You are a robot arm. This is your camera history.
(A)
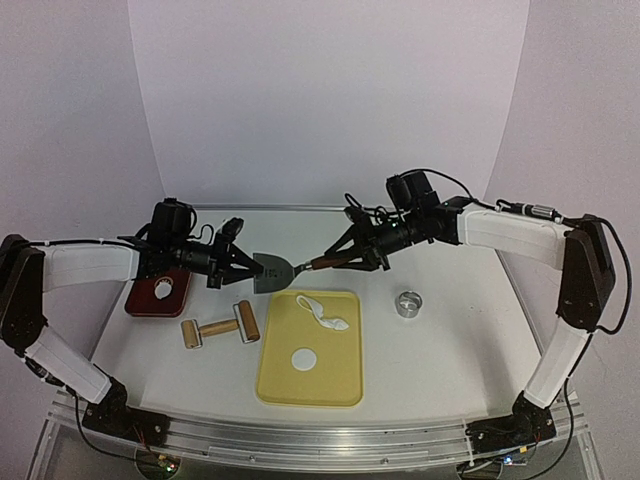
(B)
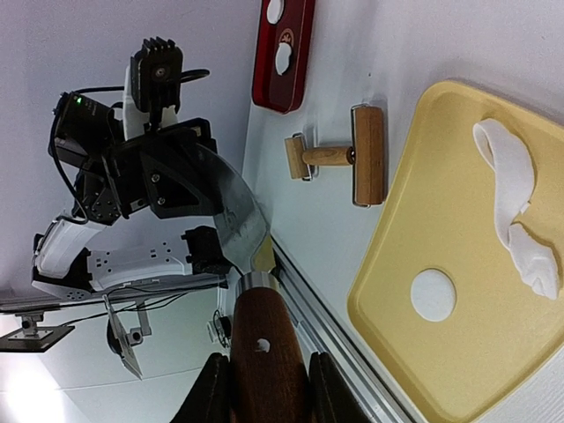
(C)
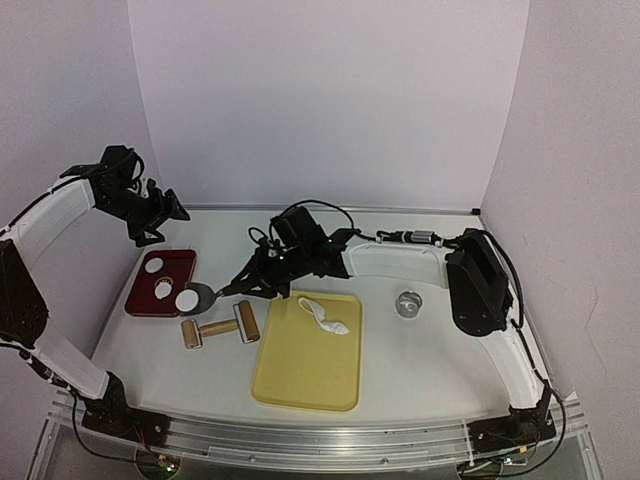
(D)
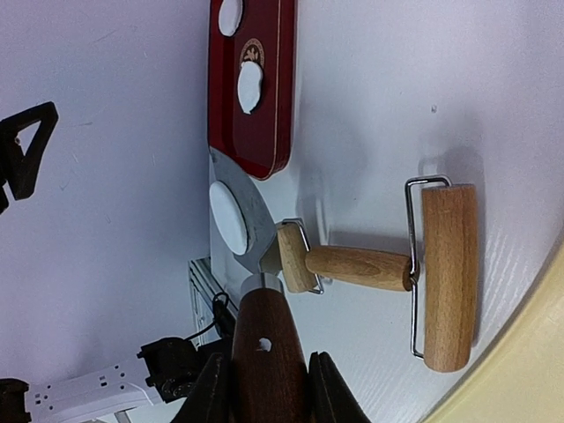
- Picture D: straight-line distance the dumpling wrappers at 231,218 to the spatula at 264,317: 0.10 meters.
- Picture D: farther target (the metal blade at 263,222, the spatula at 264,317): The metal blade.
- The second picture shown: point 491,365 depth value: 0.20 meters.
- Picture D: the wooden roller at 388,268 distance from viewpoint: 0.17 meters.
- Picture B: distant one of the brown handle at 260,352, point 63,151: Point 63,151.
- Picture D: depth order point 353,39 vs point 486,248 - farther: Point 353,39.
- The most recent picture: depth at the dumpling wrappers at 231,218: 0.19 meters.
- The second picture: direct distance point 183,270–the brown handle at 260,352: 0.48 meters.
